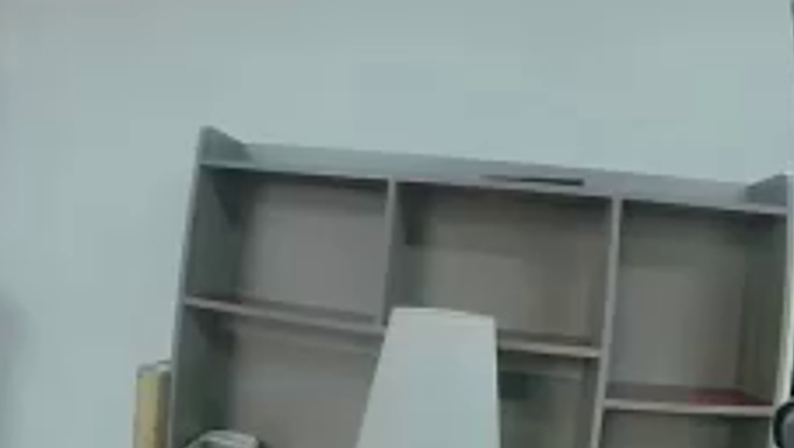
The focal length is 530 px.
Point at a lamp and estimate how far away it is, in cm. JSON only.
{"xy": [435, 407], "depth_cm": 52.5}
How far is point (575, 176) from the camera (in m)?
0.831
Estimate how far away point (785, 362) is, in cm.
65.2
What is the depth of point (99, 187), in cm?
96.9
